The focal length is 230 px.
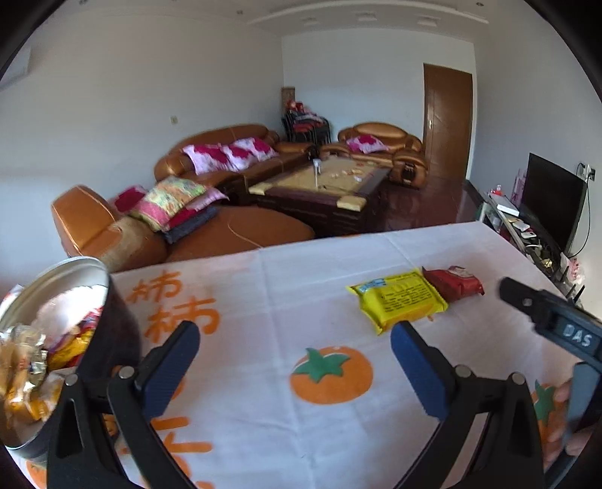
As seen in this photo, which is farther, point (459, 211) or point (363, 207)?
point (459, 211)

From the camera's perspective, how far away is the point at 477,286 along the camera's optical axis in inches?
7.77

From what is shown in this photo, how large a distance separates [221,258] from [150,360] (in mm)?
229

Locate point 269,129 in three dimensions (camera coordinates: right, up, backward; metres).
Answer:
(-0.386, 2.067, -3.328)

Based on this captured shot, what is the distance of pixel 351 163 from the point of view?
2055 millimetres

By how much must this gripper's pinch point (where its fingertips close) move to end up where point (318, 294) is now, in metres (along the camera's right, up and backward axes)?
(0.026, -0.003, -0.101)

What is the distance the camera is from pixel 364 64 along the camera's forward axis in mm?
2726

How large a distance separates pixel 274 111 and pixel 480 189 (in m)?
3.664

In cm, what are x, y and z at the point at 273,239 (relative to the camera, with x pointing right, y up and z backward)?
(-9.4, 8.5, -108.2)

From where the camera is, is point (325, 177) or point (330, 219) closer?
point (330, 219)

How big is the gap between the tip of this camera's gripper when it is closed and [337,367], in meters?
0.070

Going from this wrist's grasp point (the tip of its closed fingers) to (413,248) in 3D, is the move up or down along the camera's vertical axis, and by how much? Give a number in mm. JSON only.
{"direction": "up", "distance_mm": 46}

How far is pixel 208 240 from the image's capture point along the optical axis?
108.4 centimetres

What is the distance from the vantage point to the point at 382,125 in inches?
118.76

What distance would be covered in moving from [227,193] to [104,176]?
52.55 inches

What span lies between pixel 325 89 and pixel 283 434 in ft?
14.618

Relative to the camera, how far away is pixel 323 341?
185 mm

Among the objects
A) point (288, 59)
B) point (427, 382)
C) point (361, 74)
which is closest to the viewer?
point (427, 382)

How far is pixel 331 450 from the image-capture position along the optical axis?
108 mm

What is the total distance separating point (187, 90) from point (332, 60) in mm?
2573

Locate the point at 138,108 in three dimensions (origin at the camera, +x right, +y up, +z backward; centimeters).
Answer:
(-163.2, 156.5, -162.6)

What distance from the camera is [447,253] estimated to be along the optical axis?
274 millimetres

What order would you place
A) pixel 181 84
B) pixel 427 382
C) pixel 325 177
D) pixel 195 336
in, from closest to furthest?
1. pixel 427 382
2. pixel 195 336
3. pixel 325 177
4. pixel 181 84

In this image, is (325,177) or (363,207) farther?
(325,177)

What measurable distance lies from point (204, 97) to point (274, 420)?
128.86 inches

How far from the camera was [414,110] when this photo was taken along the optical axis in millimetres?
2840

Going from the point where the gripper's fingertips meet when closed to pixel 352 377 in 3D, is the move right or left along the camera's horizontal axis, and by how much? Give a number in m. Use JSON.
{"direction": "right", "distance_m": 0.045}
